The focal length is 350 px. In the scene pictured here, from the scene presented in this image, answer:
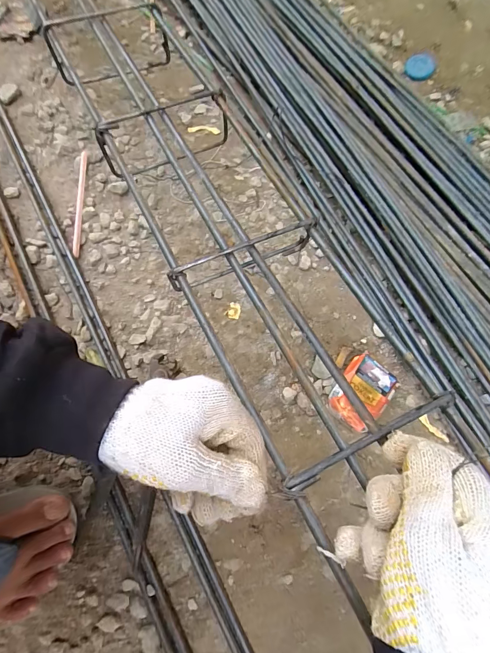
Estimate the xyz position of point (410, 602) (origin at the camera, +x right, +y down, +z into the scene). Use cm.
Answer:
(7.5, 12.6, 16.0)

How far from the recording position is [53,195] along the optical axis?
53.9 cm

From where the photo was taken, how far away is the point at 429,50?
0.666m

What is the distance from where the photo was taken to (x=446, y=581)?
158 millimetres

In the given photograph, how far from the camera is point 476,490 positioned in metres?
0.191

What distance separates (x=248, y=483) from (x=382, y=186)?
0.488m

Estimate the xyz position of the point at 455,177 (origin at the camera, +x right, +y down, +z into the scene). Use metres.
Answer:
(0.337, -0.238, 0.562)

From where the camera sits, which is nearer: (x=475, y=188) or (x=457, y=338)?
(x=457, y=338)

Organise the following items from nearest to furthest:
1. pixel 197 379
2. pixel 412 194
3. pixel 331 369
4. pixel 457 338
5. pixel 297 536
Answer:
1. pixel 197 379
2. pixel 331 369
3. pixel 297 536
4. pixel 457 338
5. pixel 412 194

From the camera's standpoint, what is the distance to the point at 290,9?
68.6cm

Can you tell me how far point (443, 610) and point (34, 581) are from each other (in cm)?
35.6

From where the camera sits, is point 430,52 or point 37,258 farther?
point 430,52

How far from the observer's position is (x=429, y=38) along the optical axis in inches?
26.74

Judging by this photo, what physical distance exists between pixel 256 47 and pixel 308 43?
97 mm

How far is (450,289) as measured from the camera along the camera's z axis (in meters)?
0.485

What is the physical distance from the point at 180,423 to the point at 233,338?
26.0 centimetres

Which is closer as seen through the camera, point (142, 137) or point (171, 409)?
point (171, 409)

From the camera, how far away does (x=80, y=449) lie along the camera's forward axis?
21.3cm

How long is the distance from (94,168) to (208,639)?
0.632m

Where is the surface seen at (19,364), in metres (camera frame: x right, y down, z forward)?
(-0.124, 0.021, 0.194)

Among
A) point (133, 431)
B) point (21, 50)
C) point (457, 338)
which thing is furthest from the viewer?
point (21, 50)

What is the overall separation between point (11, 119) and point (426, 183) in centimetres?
68.7

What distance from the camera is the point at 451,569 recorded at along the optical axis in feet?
0.526
